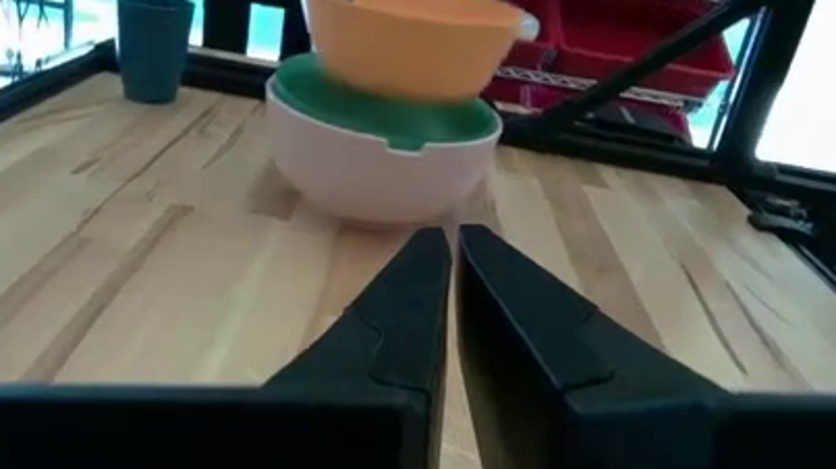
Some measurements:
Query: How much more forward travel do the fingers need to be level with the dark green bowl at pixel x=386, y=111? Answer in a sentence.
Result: For the fingertips to be even with the dark green bowl at pixel x=386, y=111, the arm must advance 364 mm.
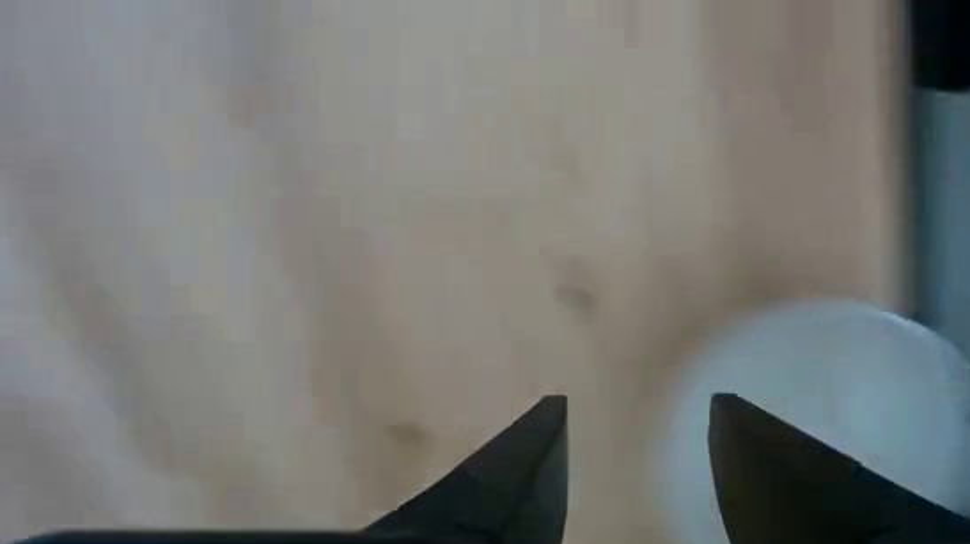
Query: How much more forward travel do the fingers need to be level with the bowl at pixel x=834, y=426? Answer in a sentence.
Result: For the fingertips to be even with the bowl at pixel x=834, y=426, the arm must advance 205 mm.
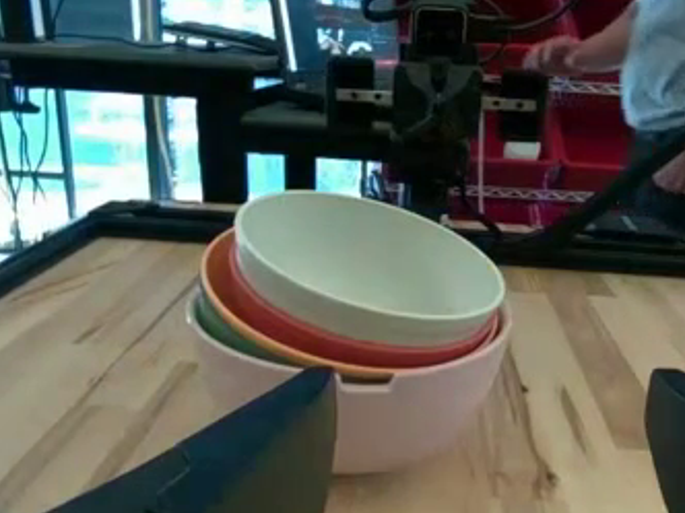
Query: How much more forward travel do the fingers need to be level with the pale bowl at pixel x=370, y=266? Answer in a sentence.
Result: For the fingertips to be even with the pale bowl at pixel x=370, y=266, the arm must advance 299 mm.
